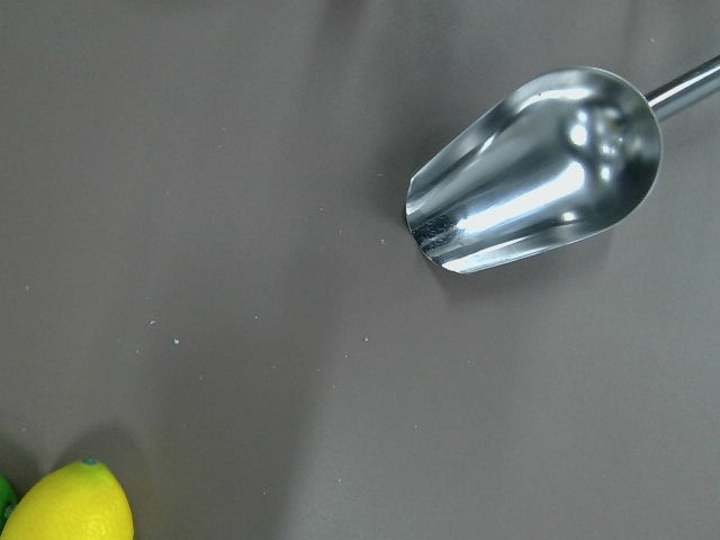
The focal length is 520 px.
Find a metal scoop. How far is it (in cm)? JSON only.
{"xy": [558, 162], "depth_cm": 31.6}
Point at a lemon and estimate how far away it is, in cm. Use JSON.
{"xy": [79, 503], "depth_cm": 27.7}
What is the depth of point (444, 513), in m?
0.319
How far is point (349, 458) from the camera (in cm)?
32.1
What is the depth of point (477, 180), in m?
0.321
